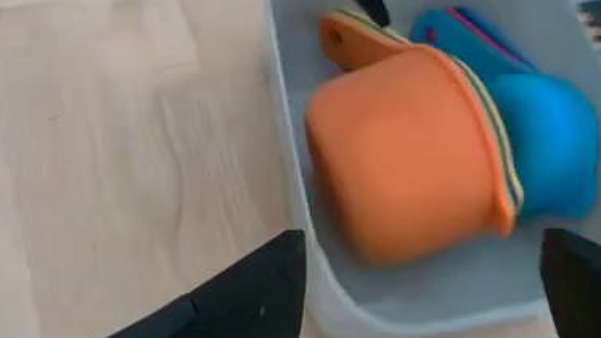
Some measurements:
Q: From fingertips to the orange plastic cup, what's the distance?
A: 8.5 cm
